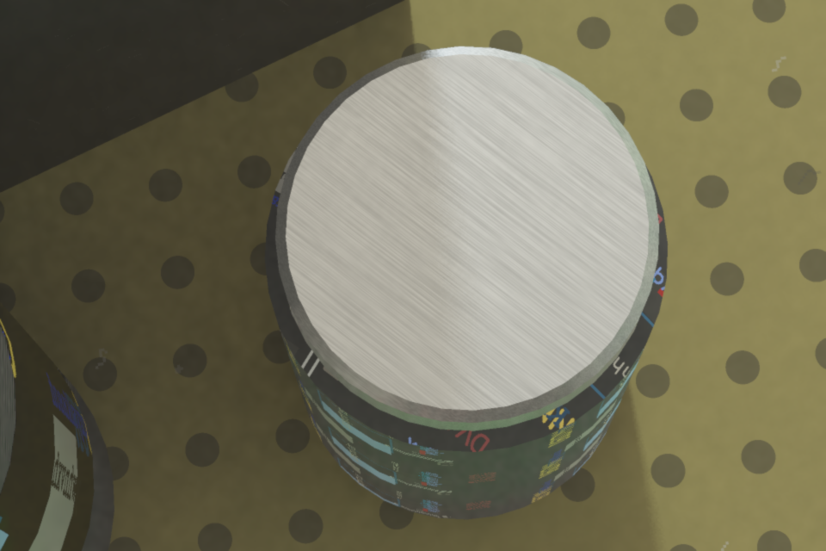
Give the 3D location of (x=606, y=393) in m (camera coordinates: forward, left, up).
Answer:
(0.523, -0.036, -0.022)

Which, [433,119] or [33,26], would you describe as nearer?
[433,119]

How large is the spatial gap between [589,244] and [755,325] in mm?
160

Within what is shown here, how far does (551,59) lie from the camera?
67.2 cm

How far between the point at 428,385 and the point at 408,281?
0.063 ft

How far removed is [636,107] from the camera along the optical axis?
670 millimetres

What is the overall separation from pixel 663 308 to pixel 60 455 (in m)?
0.17

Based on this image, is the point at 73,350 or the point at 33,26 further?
the point at 73,350

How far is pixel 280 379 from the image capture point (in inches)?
25.93

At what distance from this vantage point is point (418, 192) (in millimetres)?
510

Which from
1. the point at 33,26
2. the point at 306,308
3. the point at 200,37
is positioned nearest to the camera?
the point at 306,308

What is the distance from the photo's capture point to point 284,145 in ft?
2.19

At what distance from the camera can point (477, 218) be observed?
1.671ft

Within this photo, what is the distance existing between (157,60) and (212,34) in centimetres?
1.4

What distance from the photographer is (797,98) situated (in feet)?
2.20

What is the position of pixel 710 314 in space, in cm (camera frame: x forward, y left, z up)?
(66.1, -7.0, -0.9)

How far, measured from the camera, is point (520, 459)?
1.792 feet

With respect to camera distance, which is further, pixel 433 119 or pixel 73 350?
pixel 73 350

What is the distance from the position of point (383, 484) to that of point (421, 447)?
0.09 meters

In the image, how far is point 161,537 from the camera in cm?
65.2

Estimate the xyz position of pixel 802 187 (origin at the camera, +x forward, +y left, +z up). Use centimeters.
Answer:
(66.6, -9.2, 2.1)

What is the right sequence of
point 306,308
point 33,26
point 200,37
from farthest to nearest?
point 200,37 > point 33,26 > point 306,308

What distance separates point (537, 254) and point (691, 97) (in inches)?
6.80
